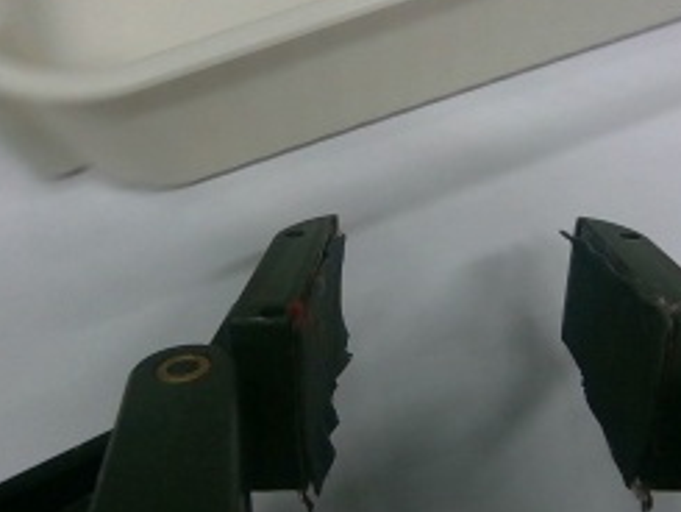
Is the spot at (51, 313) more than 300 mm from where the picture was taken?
No
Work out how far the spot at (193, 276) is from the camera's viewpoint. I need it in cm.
Roughly 12.4 cm
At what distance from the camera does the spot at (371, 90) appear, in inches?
Roughly 5.1 in
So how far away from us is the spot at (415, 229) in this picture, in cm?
Roughly 12.3 cm
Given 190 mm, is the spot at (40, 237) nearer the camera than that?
Yes
